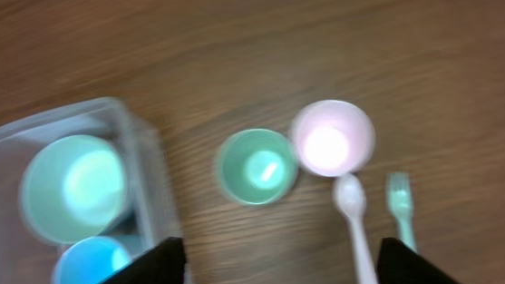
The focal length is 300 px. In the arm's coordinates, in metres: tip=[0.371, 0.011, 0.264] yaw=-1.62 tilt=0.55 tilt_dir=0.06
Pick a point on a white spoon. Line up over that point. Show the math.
White spoon: at (348, 191)
Where the gripper would land: (291, 201)
Gap right in the image ~ 0.068 m
Gap up in the image ~ 0.012 m
Image right, in the arm's axes = (cos(yaw), sin(yaw)) = (cos(-1.62), sin(-1.62)) = (-0.049, -0.999)
Image up, in the arm's axes = (-sin(yaw), cos(yaw)) = (0.999, -0.049)
Move = gap right * image right + gap up * image up = 0.068 * (-0.049, -0.999) + 0.012 * (0.999, -0.049) = (0.009, -0.069) m
Target = tip + move = (0.371, 0.011) + (0.009, -0.069) = (0.380, -0.058) m
Length of the move = sqrt(0.009**2 + (-0.069)**2) = 0.070 m
Lined up to begin with (within 0.02 m)? 0.070 >= 0.02, so no
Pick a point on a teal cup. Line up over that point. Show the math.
Teal cup: at (256, 165)
Where the gripper would land: (291, 201)
Gap right in the image ~ -0.045 m
Gap up in the image ~ 0.044 m
Image right, in the arm's axes = (cos(yaw), sin(yaw)) = (cos(-1.62), sin(-1.62)) = (-0.049, -0.999)
Image up, in the arm's axes = (-sin(yaw), cos(yaw)) = (0.999, -0.049)
Move = gap right * image right + gap up * image up = -0.045 * (-0.049, -0.999) + 0.044 * (0.999, -0.049) = (0.046, 0.043) m
Target = tip + move = (0.371, 0.011) + (0.046, 0.043) = (0.417, 0.054) m
Length of the move = sqrt(0.046**2 + 0.043**2) = 0.063 m
Lined up to begin with (within 0.02 m)? 0.063 >= 0.02, so no
